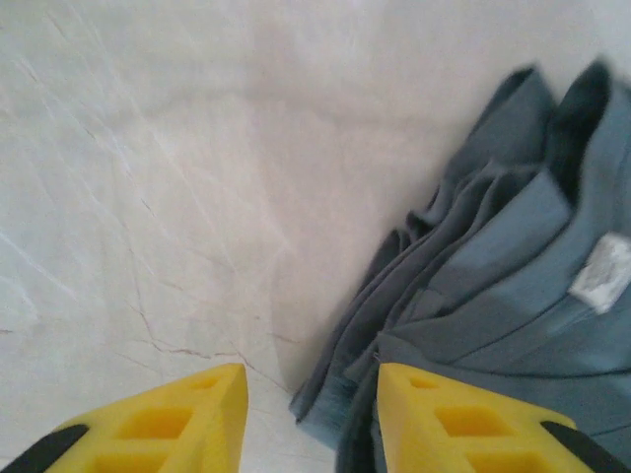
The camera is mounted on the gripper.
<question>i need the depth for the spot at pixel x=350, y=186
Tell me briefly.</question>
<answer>The depth of the spot at pixel x=350, y=186 is 18.2 cm.</answer>
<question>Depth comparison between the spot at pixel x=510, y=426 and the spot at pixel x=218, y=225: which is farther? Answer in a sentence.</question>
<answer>As for the spot at pixel x=510, y=426 and the spot at pixel x=218, y=225, the farther away is the spot at pixel x=218, y=225.</answer>
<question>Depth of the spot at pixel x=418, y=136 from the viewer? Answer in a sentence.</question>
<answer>From the lens, the spot at pixel x=418, y=136 is about 18.9 cm away.</answer>
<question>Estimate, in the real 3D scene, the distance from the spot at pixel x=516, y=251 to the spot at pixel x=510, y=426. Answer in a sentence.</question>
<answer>distance from the spot at pixel x=516, y=251 to the spot at pixel x=510, y=426 is roughly 10.3 cm</answer>
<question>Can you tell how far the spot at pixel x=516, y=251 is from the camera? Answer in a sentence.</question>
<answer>Seen from the camera, the spot at pixel x=516, y=251 lies at a depth of 15.0 cm.</answer>
